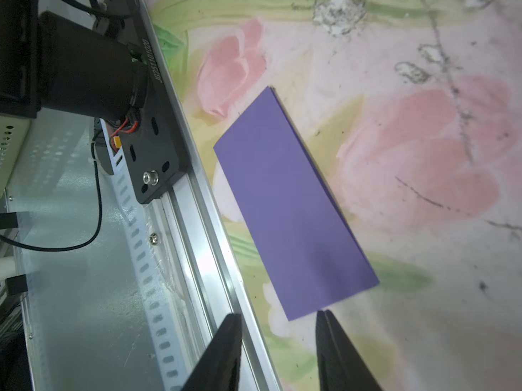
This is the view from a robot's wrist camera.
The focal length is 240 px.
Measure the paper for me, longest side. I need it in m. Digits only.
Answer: 0.121
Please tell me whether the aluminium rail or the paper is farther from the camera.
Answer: aluminium rail
